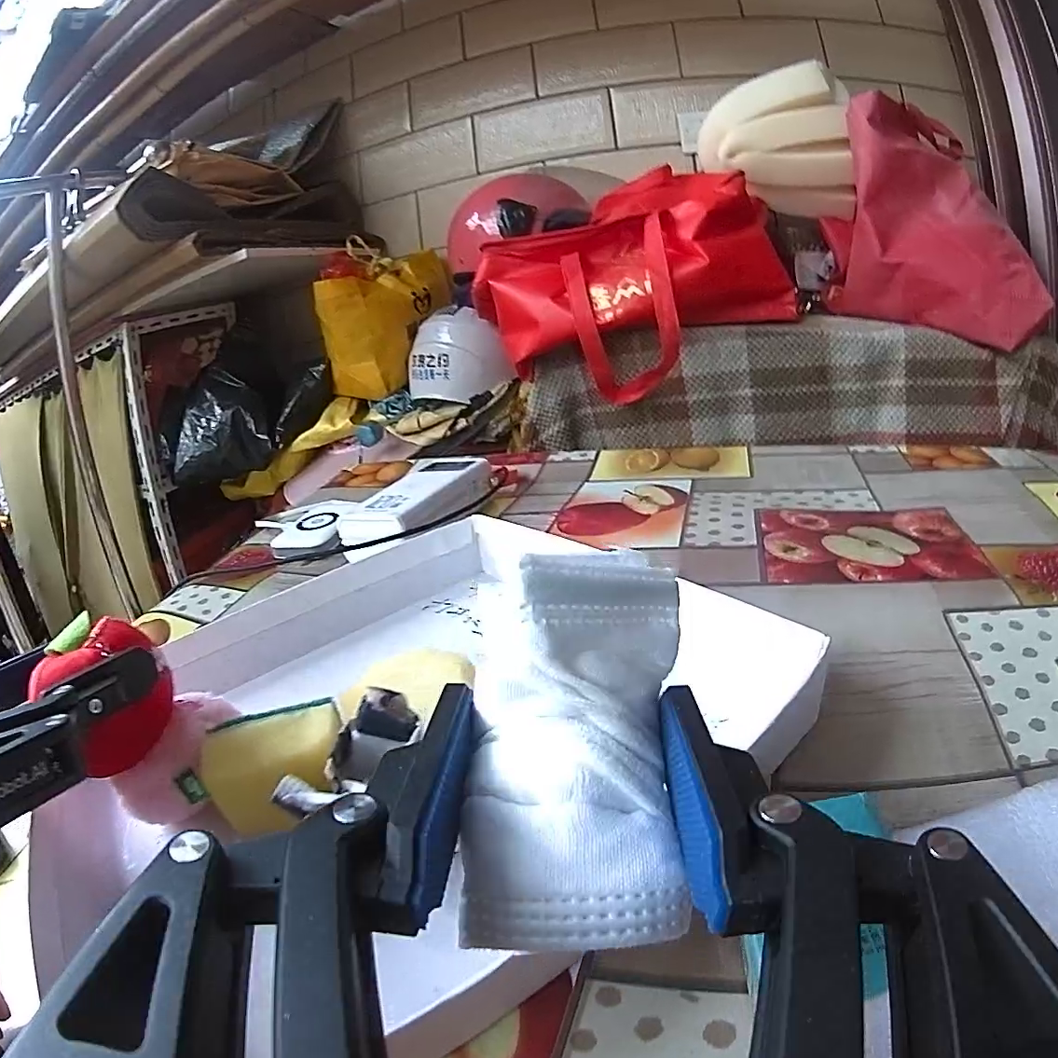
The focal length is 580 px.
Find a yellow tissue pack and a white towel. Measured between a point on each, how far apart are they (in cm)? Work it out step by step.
Yellow tissue pack: at (244, 759), depth ≈ 15.3 cm
White towel: at (570, 851), depth ≈ 8.7 cm
Difference across the image ≈ 10.4 cm
Depth difference = 15.3 - 8.7 = 6.6 cm
Straight-line distance = √(difference across the image² + depth difference²) = √(10.4² + 6.6²) = 12.3 cm
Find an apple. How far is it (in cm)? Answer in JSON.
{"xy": [923, 523], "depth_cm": 37.7}
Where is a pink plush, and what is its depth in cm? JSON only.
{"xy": [151, 789], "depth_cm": 16.7}
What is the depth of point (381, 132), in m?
0.933
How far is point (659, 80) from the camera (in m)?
0.773
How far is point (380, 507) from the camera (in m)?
0.433
